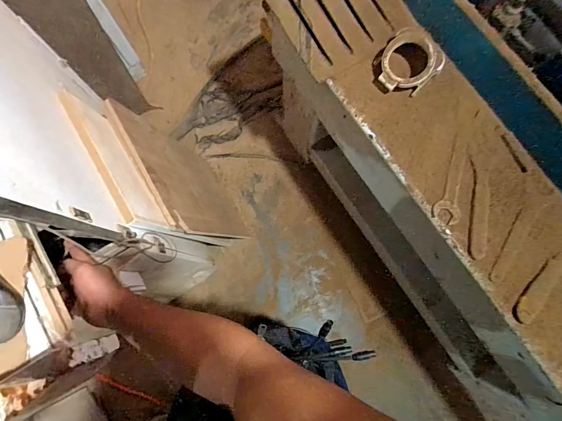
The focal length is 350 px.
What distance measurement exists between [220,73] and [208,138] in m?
0.329

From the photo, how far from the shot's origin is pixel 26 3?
3.136 feet

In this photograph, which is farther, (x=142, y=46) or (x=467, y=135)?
(x=142, y=46)

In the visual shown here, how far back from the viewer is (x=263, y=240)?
1.503 meters

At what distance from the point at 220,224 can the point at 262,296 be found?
19.13 inches

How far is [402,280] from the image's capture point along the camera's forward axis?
1265 millimetres

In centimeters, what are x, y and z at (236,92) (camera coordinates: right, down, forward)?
(-20.1, -53.3, 157.2)

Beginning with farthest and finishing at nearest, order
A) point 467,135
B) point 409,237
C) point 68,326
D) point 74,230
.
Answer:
point 409,237 > point 467,135 > point 74,230 > point 68,326

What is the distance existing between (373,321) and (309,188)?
0.625m

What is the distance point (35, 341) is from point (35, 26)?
1040 millimetres

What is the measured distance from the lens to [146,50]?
162.0cm

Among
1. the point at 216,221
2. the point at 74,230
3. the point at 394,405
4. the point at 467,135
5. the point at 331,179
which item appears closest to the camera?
the point at 74,230

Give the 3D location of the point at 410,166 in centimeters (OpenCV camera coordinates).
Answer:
(28.8, -9.8, 77.1)

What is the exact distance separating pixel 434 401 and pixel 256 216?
102.0 centimetres

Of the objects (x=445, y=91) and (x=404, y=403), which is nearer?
(x=445, y=91)

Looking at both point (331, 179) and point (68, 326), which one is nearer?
point (68, 326)

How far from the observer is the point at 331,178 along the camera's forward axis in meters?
1.348

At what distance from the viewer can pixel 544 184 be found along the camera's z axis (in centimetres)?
71.0

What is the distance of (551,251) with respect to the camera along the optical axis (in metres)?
0.698

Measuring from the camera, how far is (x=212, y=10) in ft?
5.336

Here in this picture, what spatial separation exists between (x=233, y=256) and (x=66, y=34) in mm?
956

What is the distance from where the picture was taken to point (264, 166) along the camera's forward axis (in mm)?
1537

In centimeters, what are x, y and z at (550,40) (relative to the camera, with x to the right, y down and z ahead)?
(54.5, -34.5, 70.2)
